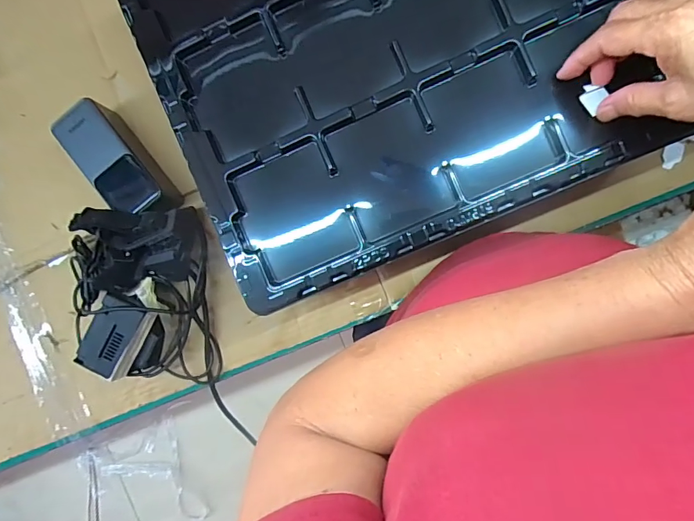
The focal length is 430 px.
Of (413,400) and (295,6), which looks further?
(295,6)

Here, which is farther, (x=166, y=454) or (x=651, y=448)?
(x=166, y=454)

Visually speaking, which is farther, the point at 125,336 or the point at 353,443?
the point at 125,336

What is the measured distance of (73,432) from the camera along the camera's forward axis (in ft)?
1.659

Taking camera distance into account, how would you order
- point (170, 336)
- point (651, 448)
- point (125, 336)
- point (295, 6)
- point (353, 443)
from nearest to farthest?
point (651, 448)
point (353, 443)
point (295, 6)
point (125, 336)
point (170, 336)

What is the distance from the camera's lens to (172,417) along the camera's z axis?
1.244m

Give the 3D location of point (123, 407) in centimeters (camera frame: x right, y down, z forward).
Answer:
(-25.5, 16.8, 49.6)

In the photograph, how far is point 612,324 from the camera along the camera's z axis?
0.182 metres

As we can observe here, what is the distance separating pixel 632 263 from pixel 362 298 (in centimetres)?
30.0

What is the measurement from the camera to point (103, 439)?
1.213 meters

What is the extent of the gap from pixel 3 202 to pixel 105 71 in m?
0.185

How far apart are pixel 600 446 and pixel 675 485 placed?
0.021 meters

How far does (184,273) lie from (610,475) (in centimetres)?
39.5

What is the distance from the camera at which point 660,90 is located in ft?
0.882

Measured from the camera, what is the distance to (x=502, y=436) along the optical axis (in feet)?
0.517

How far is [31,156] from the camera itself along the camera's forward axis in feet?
1.565

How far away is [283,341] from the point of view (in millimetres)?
484

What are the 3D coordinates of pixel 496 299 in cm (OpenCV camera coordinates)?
(7.6, 2.0, 21.9)

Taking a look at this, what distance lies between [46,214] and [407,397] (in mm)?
473

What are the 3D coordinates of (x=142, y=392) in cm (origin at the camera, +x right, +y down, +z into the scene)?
(-23.0, 14.9, 49.0)

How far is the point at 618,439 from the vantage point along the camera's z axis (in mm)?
141

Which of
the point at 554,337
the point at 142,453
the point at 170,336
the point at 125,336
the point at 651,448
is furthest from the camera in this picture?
the point at 142,453

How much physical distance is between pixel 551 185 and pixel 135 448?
1347 millimetres
